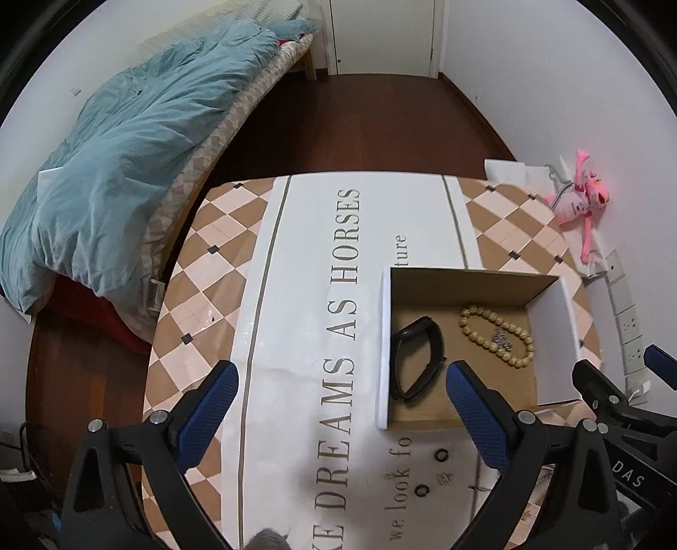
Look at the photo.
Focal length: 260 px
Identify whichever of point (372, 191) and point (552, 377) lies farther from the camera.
point (372, 191)

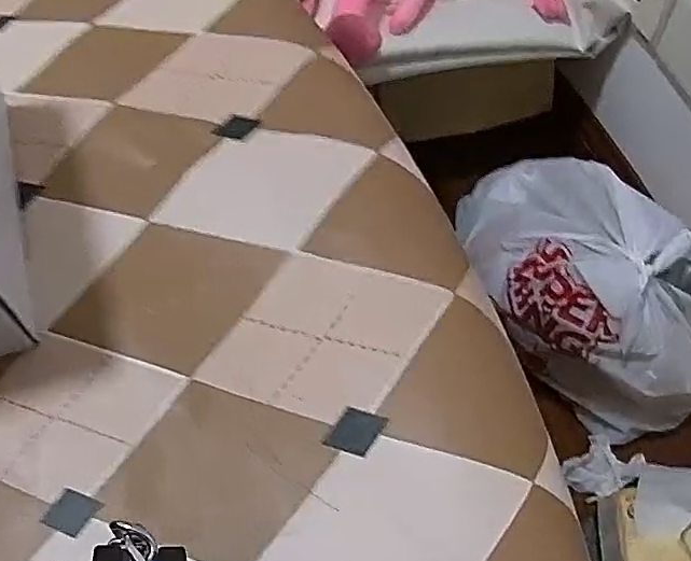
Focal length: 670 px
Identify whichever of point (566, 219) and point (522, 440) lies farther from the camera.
point (566, 219)

